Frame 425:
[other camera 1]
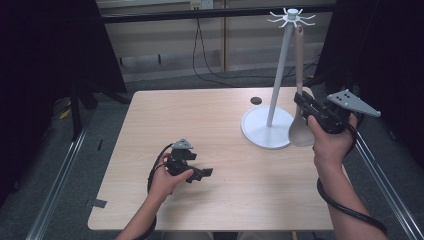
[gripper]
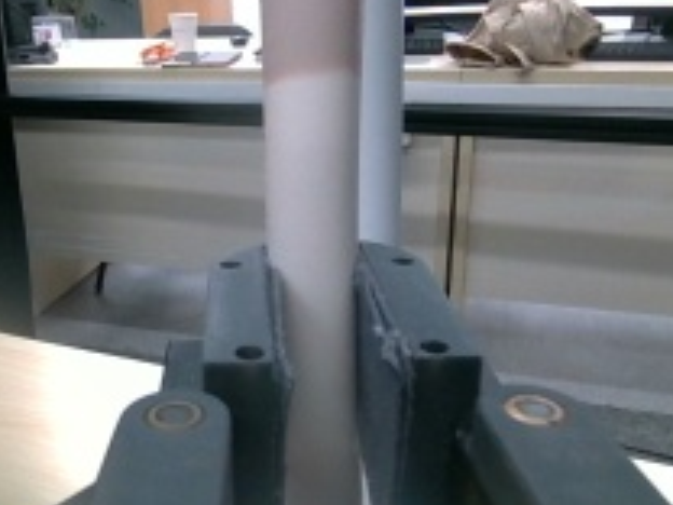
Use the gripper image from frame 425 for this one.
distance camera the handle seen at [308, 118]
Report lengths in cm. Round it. Close to 9 cm.
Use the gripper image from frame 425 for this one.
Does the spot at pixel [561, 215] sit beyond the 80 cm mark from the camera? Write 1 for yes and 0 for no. 1
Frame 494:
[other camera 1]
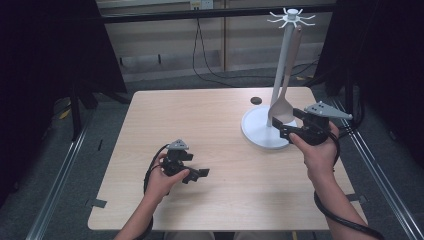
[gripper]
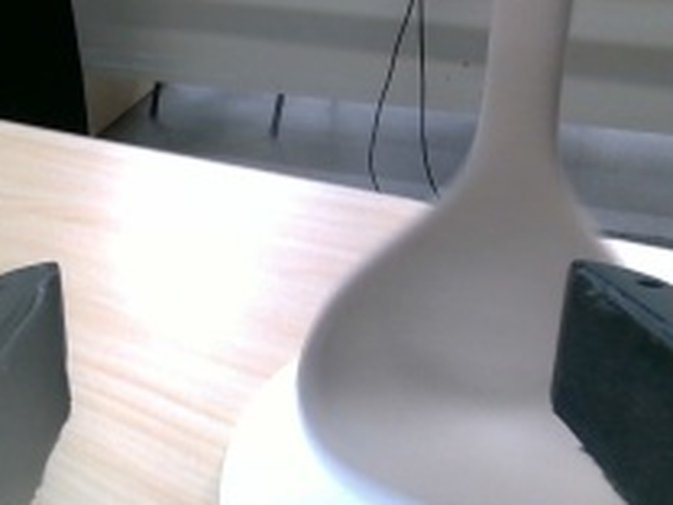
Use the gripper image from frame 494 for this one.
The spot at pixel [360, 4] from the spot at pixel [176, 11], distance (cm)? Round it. My estimate is 45 cm.
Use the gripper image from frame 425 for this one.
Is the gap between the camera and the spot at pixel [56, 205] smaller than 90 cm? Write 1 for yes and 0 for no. 0
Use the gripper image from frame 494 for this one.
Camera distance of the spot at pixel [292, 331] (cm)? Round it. 40 cm or so.
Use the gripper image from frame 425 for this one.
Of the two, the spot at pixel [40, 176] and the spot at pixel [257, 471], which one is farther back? That would be the spot at pixel [40, 176].
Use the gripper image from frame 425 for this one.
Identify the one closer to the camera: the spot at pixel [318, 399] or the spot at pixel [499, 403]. The spot at pixel [499, 403] is in front.
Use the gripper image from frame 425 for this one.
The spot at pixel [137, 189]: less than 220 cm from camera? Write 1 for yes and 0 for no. 1
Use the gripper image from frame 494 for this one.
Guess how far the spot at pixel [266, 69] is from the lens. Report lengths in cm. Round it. That's 166 cm.
